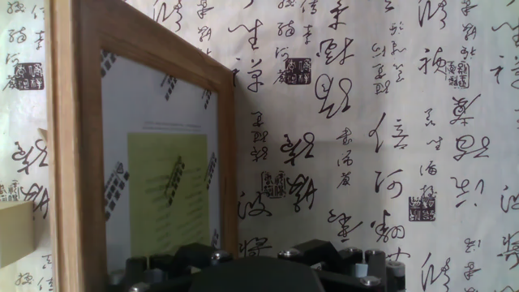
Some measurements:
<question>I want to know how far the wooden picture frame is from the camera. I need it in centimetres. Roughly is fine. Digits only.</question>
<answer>17</answer>
